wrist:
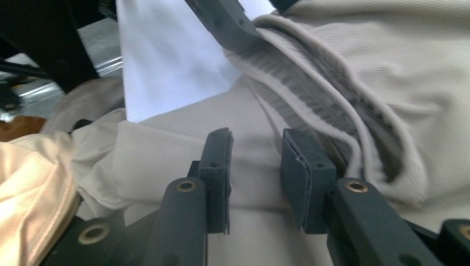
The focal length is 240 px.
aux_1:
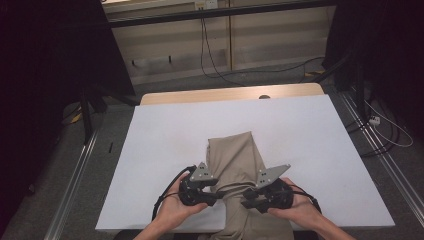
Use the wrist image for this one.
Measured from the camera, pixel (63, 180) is 8.6 in away.
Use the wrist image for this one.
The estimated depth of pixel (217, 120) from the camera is 5.3 in.
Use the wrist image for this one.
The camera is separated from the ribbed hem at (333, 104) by 4.4 in.
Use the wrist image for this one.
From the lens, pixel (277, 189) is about 4.0 in away.
